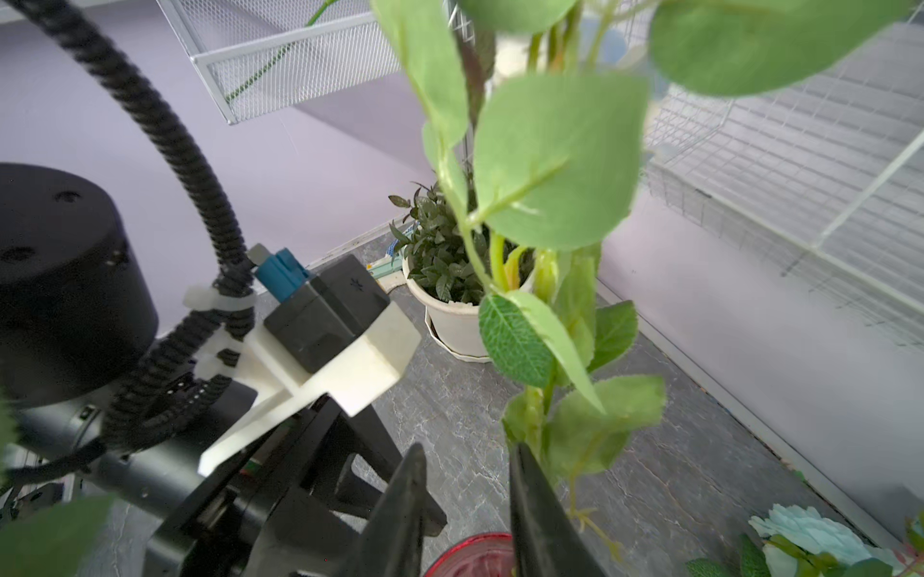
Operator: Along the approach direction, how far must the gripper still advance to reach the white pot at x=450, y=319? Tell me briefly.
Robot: 9.9in or so.
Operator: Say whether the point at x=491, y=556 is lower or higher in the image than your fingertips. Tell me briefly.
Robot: The point at x=491, y=556 is lower in the image.
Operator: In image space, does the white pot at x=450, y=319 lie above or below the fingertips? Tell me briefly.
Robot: The white pot at x=450, y=319 appears above the fingertips in the camera image.
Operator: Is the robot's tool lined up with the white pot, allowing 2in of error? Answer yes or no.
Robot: No.
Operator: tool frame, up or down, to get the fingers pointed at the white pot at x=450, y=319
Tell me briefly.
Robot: It's down in the gripper's frame.
